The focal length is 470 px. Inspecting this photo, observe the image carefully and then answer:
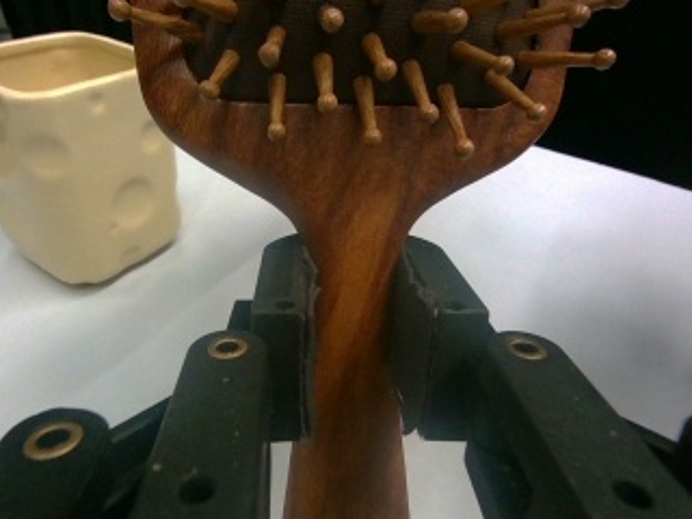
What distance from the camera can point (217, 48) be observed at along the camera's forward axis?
0.073m

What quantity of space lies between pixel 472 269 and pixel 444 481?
14.5cm

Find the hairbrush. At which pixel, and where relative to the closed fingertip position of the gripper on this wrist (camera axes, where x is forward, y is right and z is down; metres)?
(355,195), offset (-0.033, 0.002, -0.019)

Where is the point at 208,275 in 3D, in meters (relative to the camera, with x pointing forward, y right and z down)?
(0.272, -0.082, 0.010)

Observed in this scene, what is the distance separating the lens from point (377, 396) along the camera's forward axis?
8.6 cm

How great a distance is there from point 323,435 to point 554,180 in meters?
0.385

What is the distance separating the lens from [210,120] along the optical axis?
0.248 feet

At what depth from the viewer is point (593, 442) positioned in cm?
5.6

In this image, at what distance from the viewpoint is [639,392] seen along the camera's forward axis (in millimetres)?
244

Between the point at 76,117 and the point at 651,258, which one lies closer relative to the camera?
the point at 76,117

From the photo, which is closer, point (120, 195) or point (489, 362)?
point (489, 362)

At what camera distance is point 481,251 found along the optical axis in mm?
320

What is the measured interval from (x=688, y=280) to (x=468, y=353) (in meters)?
0.321

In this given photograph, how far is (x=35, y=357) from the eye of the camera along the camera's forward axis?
0.698ft

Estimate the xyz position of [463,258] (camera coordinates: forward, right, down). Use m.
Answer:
(0.312, 0.075, -0.001)

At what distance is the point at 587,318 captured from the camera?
0.922 ft
